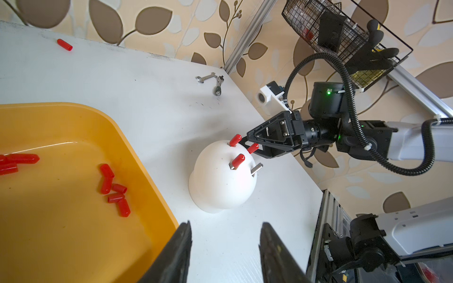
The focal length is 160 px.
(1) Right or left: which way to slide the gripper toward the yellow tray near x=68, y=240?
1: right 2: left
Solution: 2
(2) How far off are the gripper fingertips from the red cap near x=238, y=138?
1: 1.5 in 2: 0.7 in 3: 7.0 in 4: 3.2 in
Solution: 3
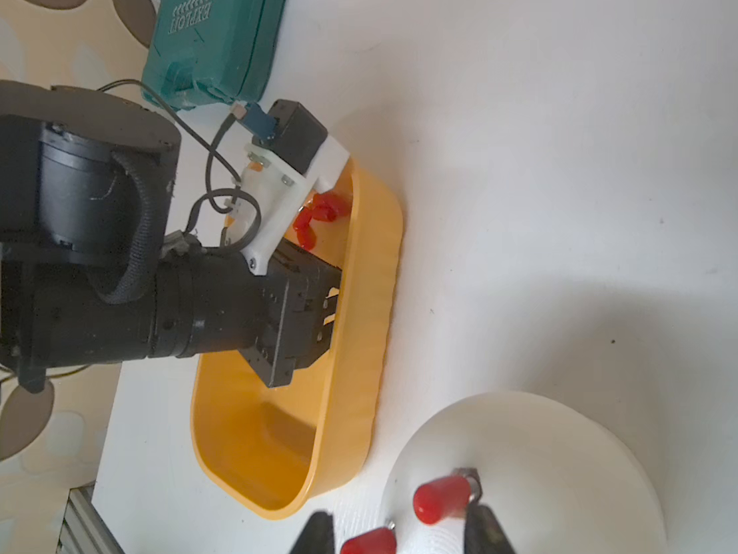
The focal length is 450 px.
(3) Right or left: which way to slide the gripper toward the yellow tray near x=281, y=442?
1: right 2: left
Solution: 2
